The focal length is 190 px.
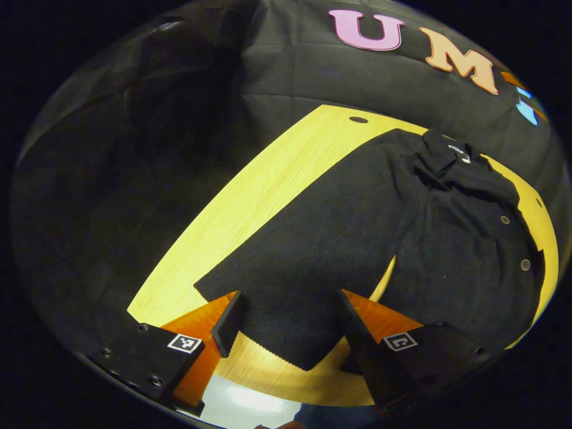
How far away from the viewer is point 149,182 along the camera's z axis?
36.5 centimetres

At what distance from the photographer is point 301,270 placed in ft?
0.48

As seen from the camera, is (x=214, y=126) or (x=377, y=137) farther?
(x=214, y=126)

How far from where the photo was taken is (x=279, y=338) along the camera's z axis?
0.11 meters

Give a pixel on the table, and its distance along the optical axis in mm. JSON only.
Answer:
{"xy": [266, 190], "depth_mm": 216}

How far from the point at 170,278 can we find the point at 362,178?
0.810 feet

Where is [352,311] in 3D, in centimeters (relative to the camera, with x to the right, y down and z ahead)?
(4.1, 6.9, 9.9)

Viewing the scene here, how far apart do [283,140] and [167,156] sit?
326mm

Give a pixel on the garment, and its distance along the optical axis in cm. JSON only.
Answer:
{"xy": [361, 238], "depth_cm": 16.5}

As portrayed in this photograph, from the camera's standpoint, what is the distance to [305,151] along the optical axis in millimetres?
279

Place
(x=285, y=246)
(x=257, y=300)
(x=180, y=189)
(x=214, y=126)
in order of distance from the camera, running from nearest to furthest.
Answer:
(x=257, y=300), (x=285, y=246), (x=180, y=189), (x=214, y=126)

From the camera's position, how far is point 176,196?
0.47 m

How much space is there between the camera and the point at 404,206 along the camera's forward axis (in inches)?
7.28

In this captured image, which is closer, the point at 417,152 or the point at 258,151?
the point at 417,152

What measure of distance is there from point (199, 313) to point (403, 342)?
116 millimetres

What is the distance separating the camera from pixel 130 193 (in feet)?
1.04

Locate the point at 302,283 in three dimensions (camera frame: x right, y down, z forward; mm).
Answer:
(13, 62, 139)

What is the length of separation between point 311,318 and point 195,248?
0.408 ft

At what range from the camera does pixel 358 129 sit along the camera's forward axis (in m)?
0.36
